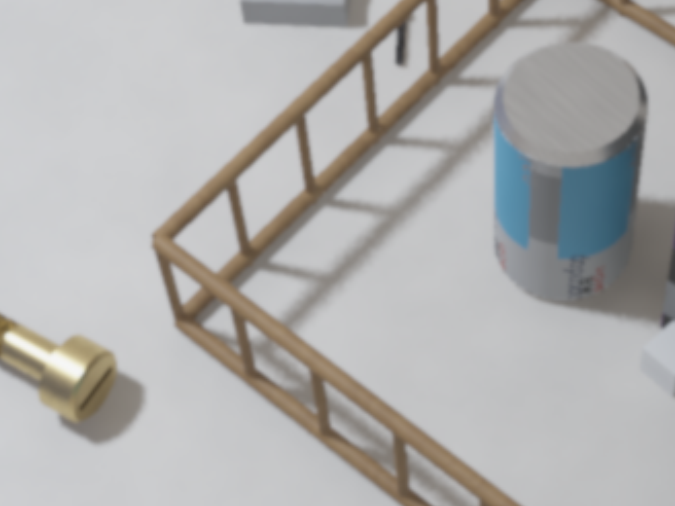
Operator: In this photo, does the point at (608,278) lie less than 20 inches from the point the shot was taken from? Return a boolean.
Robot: False
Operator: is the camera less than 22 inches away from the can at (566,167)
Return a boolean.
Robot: False
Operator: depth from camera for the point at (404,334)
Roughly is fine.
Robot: About 36 inches.
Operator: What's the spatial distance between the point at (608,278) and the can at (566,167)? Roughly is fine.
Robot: About 4 inches.
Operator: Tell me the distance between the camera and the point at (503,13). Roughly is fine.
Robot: About 40 inches.
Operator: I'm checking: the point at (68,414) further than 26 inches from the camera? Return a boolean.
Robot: True
